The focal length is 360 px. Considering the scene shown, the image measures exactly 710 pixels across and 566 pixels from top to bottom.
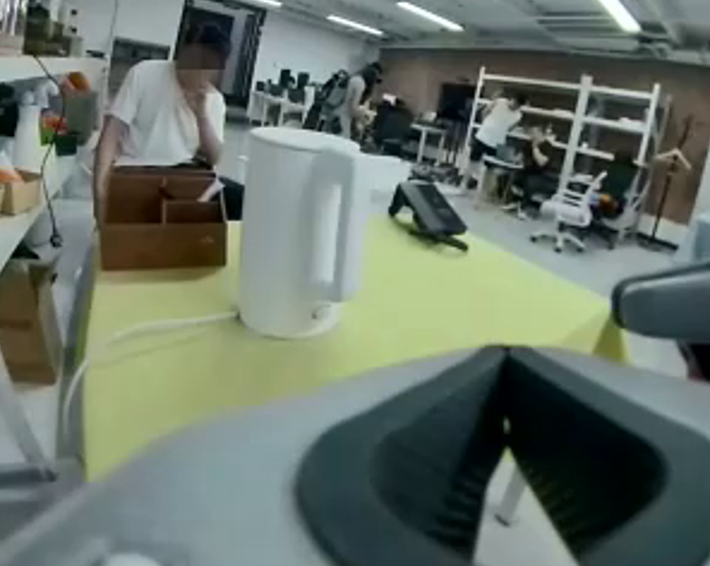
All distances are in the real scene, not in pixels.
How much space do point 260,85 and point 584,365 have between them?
5967 mm

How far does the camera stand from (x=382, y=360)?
46.8cm

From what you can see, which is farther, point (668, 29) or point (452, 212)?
point (668, 29)

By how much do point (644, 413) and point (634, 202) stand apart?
4.616m

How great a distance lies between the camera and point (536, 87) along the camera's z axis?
421.4 centimetres

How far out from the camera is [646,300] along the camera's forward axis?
0.426 feet

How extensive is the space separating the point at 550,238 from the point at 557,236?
281 millimetres

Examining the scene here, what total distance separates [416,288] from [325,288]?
0.822ft

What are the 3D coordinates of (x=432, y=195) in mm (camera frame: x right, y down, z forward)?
(197, -225, 924)

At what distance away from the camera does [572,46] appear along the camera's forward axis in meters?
3.630

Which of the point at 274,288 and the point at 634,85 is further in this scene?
the point at 634,85

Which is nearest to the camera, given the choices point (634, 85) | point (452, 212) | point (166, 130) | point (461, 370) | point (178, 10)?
point (461, 370)

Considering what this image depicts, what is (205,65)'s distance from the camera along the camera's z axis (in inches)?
55.99

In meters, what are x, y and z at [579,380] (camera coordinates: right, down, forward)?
(0.053, 0.028, 0.081)

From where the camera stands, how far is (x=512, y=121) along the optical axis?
3.956m

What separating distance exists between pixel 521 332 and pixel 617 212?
3.816 metres

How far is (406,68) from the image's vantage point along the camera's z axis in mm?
5250

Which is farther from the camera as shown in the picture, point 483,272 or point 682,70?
point 682,70

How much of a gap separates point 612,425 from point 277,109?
5.900m

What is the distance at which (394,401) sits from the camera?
8.5 centimetres

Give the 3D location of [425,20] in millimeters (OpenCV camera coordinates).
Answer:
(816, -3862, 4425)

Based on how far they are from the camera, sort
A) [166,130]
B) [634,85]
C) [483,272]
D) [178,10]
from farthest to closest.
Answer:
[178,10]
[634,85]
[166,130]
[483,272]

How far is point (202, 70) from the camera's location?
4.706 ft
